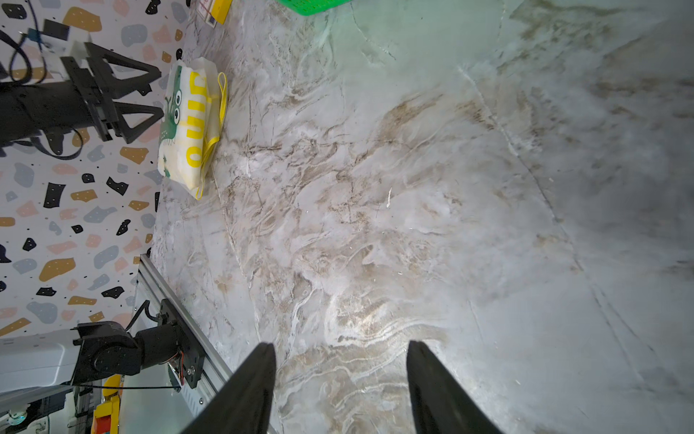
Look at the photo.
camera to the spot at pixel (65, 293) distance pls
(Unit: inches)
23.0 inches

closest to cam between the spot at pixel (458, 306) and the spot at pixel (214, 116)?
the spot at pixel (458, 306)

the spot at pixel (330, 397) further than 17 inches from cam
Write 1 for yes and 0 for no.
0

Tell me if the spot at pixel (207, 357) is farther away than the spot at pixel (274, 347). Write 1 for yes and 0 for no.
1

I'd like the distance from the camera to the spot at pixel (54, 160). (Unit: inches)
20.4 inches

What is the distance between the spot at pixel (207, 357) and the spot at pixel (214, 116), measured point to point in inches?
15.5 inches

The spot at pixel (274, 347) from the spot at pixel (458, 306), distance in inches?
9.6 inches

